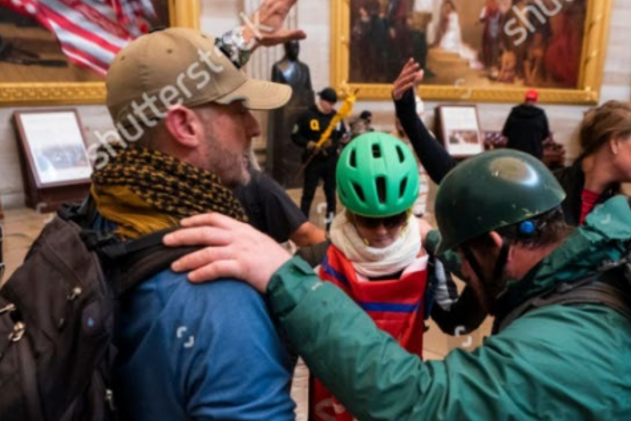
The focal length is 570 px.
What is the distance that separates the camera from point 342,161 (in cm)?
186

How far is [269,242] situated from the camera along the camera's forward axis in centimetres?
110

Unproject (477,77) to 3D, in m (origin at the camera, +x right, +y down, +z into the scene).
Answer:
(3.49, -2.79, 12.25)

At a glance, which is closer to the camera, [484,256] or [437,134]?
[484,256]

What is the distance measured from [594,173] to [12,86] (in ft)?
26.9

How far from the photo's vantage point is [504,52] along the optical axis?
12204 mm

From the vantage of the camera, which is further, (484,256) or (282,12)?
(282,12)

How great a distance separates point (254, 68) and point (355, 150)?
27.9 ft

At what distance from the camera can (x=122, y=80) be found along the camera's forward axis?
121 cm

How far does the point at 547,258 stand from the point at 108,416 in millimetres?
934

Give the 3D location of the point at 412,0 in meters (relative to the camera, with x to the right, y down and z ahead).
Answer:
(1.94, -4.07, 11.51)

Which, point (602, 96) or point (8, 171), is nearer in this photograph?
point (8, 171)

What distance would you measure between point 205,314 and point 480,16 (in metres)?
12.3

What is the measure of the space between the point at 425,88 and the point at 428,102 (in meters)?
0.37

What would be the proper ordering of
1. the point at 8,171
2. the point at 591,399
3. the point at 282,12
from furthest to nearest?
the point at 8,171 > the point at 282,12 > the point at 591,399

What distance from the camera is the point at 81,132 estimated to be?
29.4 ft

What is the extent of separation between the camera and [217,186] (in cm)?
121

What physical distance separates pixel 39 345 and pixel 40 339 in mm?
12

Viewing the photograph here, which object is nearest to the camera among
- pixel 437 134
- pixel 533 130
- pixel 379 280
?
pixel 379 280

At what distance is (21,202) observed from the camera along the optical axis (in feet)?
28.7

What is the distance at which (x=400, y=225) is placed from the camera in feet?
5.92

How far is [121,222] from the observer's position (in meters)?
1.17

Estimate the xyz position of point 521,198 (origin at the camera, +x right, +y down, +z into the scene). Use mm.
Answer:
(443, -24, 1200)
